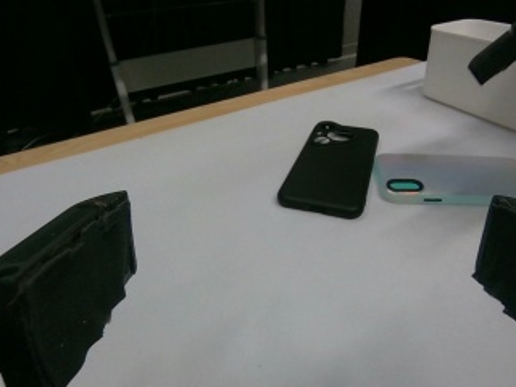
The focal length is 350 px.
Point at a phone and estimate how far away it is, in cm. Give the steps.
Pixel: (326, 184)
Endpoints: (295, 161), (370, 176)
Size in pixels = √((370 - 295)² + (176 - 161)²) = 76 px
True size ≈ 7.5 cm
Distance from the camera = focal length · true size / size in pixels = 350 · 7.5 / 76 = 34.5 cm
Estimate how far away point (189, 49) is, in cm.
171.5
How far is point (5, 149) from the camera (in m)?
1.669
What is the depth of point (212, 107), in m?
0.560
